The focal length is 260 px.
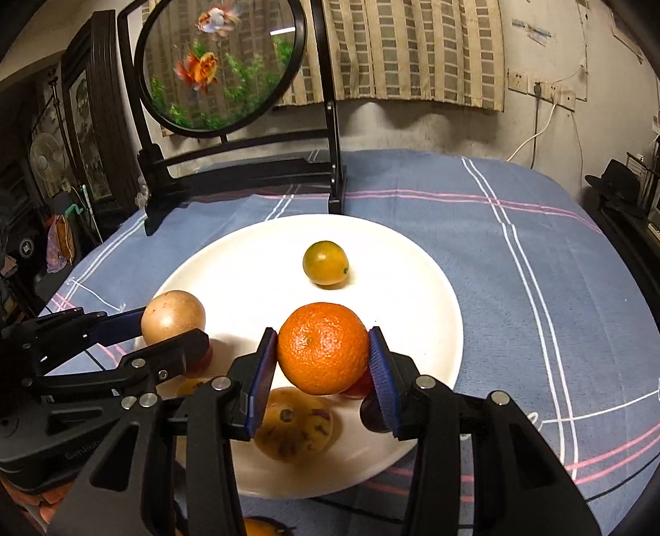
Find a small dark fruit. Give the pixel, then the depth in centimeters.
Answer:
[372, 412], 11.9 centimeters

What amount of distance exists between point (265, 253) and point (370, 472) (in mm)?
222

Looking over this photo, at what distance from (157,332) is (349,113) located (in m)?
0.969

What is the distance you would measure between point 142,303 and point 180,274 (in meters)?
0.071

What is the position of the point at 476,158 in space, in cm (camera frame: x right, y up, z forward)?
(28.9, 21.4, 41.4)

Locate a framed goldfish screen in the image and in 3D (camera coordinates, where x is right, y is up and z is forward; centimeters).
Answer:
(221, 58), at (-15.3, 30.0, 25.1)

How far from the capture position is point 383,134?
0.870 meters

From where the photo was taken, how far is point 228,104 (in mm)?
303

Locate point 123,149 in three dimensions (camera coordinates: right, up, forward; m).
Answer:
(-1.152, 0.666, 0.984)

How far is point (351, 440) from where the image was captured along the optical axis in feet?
0.408

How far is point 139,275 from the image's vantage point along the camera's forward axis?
0.282 metres

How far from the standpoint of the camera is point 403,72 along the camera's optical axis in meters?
0.630

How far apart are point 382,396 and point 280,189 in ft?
1.286

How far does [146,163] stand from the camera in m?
0.354

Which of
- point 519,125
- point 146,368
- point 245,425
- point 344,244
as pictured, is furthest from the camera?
point 519,125

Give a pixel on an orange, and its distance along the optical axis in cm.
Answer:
[324, 349], 10.6 cm

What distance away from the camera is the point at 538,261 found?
0.683ft

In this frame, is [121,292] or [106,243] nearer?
[121,292]

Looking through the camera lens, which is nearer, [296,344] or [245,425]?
[245,425]

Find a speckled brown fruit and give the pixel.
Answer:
[294,422]

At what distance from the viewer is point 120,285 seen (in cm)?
27.2
